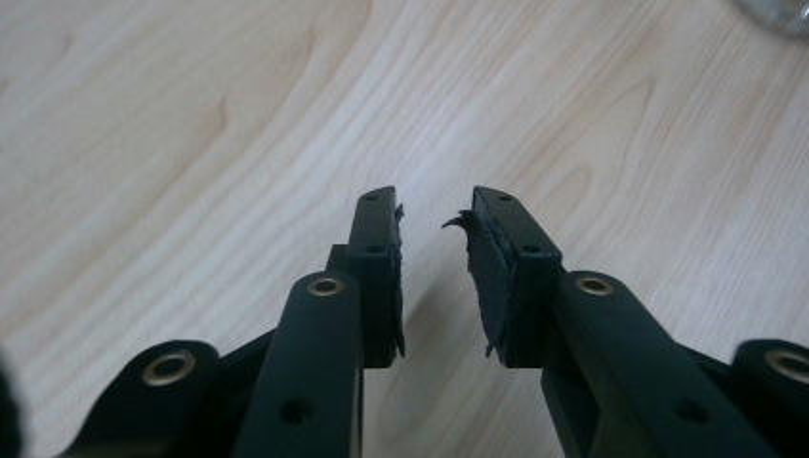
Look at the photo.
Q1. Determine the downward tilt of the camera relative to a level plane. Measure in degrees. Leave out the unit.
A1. 64

